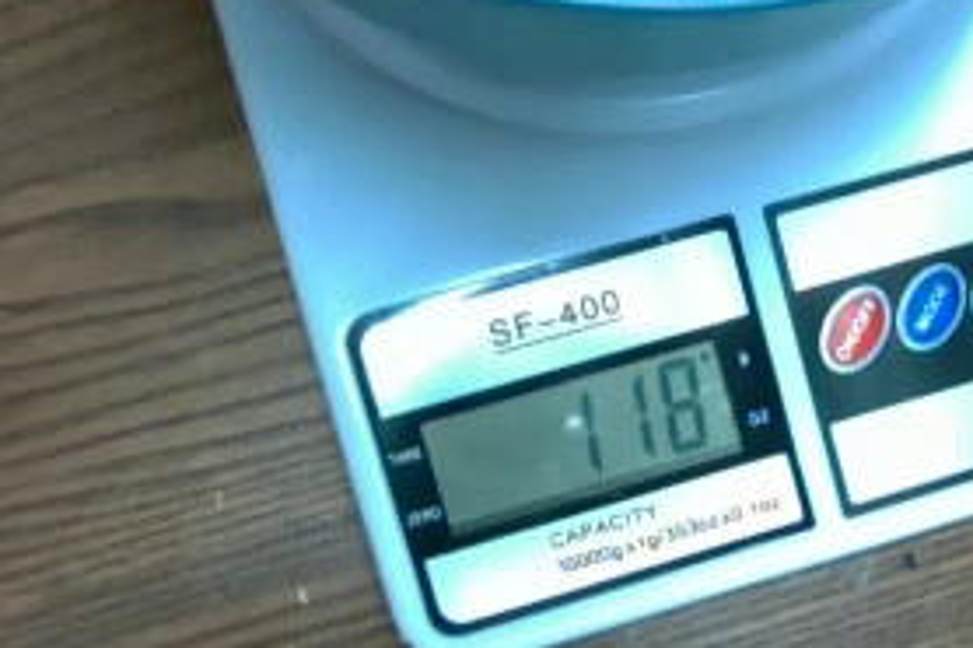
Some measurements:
the display width - 2.0cm
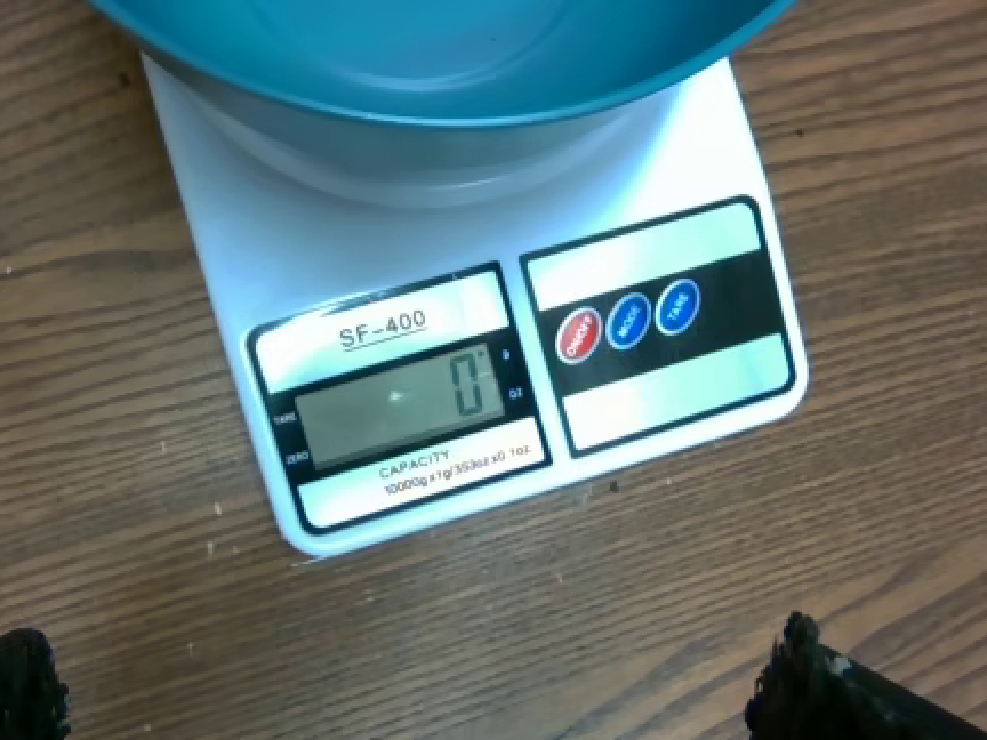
the grey display width - 1.9cm
